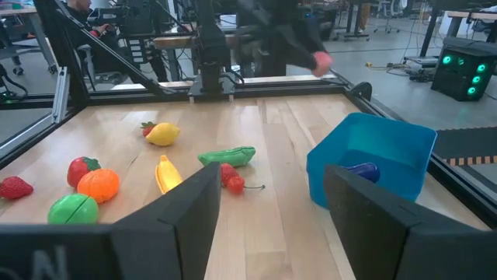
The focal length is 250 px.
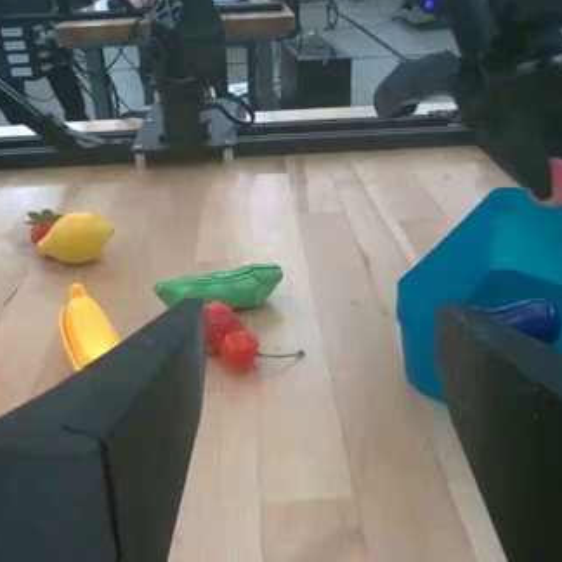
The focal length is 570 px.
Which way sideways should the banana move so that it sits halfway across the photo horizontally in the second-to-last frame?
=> Right.
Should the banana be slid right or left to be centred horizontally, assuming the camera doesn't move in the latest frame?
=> Right.
